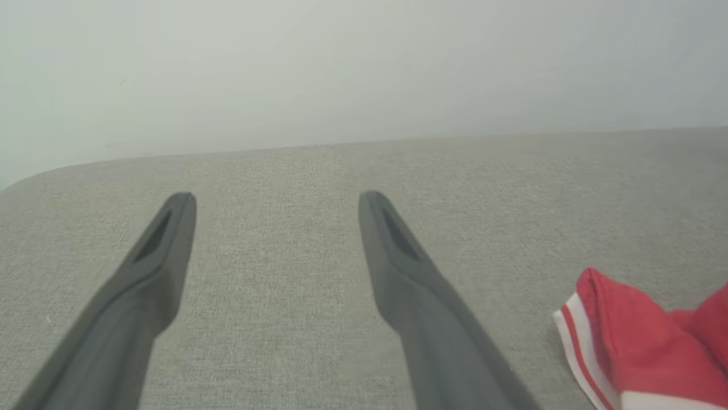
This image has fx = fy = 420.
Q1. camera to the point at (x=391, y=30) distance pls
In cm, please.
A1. 59.2 cm.

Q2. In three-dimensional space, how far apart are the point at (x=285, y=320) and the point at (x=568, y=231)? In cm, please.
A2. 21.2 cm.

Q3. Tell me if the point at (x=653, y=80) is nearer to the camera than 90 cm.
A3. Yep.

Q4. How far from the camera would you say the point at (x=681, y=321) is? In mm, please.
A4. 243 mm.

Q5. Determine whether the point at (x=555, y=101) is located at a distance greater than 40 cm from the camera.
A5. Yep.

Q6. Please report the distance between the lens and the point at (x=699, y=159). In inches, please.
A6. 16.6 in.

